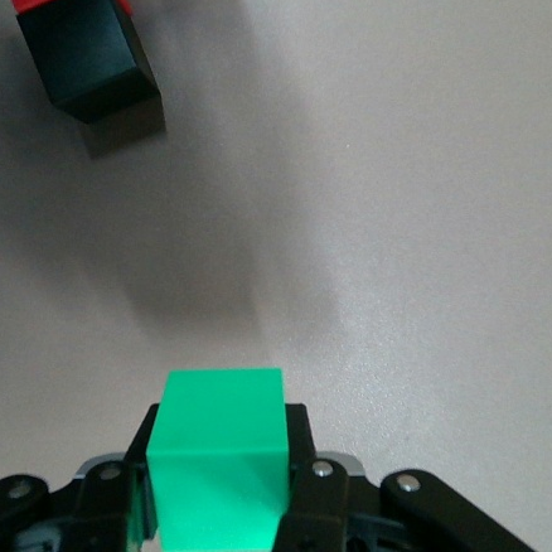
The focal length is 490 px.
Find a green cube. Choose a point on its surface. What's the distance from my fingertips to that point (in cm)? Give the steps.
Where the fingertips would meet: at (228, 429), depth ≈ 16.4 cm
Green cube: at (219, 437), depth ≈ 12.2 cm
Ahead = object depth - fingertip depth = 12.2 - 16.4 = -4.2 cm
Right of the fingertips ≈ 0.1 cm
Down from the fingertips ≈ -1.3 cm
Distance = √(ahead² + right² + down²) = √((-4.2)² + 0.1² + (-1.3)²) = 4.4 cm
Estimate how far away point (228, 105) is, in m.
0.206
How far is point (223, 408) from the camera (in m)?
0.133
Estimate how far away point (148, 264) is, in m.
0.212
